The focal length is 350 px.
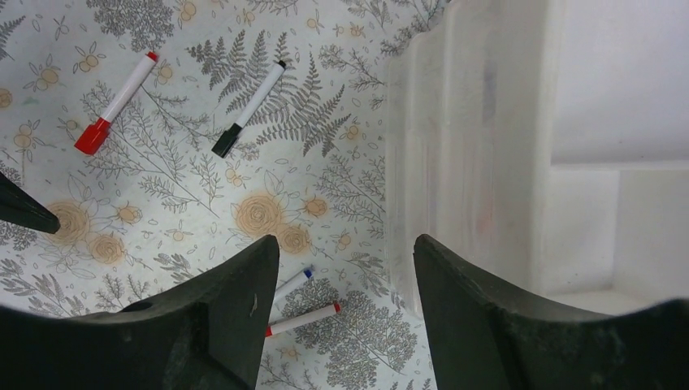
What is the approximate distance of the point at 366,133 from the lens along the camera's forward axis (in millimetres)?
348

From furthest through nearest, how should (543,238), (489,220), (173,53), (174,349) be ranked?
(173,53)
(489,220)
(543,238)
(174,349)

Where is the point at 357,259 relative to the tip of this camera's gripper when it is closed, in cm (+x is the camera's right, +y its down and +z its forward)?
(1.0, 4.4, 21.3)

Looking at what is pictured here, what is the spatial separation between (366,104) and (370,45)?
0.182 feet

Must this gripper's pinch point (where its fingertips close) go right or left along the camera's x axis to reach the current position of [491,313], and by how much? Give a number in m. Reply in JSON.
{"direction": "right", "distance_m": 0.029}

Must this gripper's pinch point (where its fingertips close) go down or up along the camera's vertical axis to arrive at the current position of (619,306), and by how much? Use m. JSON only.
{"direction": "down", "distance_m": 0.032}

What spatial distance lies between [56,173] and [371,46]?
31.0 centimetres

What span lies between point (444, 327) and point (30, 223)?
271mm

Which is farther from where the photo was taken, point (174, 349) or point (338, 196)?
point (338, 196)

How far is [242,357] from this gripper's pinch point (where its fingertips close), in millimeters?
64

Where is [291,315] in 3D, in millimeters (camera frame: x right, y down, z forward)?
(-58, 119, 358)

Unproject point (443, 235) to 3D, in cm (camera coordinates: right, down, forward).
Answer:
(7.0, 2.7, 25.9)

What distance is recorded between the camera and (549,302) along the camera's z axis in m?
0.077

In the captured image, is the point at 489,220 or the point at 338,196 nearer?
the point at 489,220

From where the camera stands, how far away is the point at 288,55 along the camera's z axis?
1.077ft

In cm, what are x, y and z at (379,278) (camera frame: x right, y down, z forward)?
(3.3, 8.3, 36.8)

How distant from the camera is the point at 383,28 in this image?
1.111 ft

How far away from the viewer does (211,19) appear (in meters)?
0.314

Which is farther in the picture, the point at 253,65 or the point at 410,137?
the point at 410,137

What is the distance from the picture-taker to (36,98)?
300 mm

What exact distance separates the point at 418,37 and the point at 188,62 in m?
0.218

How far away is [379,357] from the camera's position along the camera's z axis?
14.91 inches

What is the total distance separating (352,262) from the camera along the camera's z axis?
361 mm

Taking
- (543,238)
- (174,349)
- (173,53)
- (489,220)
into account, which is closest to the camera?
(174,349)

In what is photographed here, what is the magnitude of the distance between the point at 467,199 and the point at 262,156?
7.72 inches

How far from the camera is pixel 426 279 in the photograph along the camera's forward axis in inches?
4.85

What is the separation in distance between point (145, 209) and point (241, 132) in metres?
0.114
